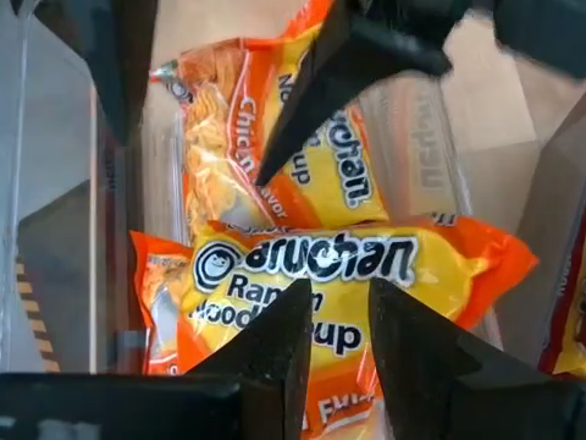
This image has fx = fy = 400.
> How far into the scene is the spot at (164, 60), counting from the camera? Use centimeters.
27.8
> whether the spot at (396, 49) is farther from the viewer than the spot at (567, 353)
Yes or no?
no
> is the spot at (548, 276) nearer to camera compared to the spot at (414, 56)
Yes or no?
no
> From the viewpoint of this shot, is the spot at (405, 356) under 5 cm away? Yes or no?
no
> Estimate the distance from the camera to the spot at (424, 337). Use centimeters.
7.0
